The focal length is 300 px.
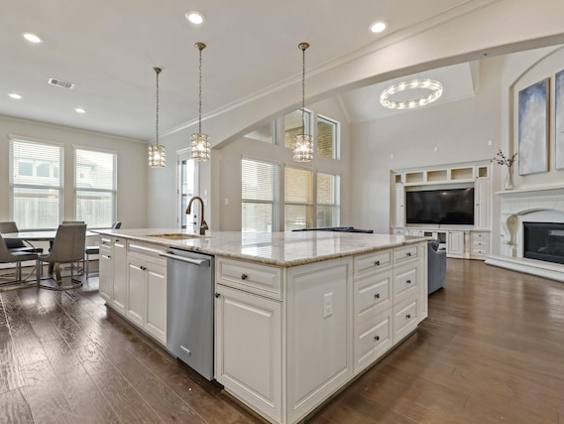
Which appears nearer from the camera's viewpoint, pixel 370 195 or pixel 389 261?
pixel 389 261

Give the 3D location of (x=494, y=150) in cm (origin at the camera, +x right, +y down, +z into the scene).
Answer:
(483, -140, 695)

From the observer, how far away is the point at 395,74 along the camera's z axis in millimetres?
3281

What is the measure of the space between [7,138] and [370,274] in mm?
6931

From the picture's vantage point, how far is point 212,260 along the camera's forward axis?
1826 millimetres

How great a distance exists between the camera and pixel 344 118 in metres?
9.18

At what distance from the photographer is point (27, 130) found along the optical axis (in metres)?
5.65

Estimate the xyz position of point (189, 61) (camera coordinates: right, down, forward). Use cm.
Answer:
(-113, -184, 359)

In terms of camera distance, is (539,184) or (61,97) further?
(539,184)

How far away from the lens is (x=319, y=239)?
2547 millimetres

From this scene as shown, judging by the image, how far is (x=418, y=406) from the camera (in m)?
1.72

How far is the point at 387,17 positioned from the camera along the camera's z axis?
2.84 metres

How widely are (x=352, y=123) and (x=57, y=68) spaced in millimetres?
7652

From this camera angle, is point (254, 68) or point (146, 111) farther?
point (146, 111)

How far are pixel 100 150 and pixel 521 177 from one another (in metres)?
9.01

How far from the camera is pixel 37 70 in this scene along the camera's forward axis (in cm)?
372

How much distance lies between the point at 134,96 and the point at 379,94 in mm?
6286

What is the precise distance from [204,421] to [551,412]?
1900 millimetres

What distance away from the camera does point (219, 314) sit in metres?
1.77

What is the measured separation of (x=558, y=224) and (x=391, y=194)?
3628 millimetres

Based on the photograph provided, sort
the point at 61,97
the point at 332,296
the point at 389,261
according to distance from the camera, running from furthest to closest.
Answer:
the point at 61,97
the point at 389,261
the point at 332,296

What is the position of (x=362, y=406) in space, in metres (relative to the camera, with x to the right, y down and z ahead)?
(0.46, 1.11, 1.72)

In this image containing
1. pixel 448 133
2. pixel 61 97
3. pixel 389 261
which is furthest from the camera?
pixel 448 133
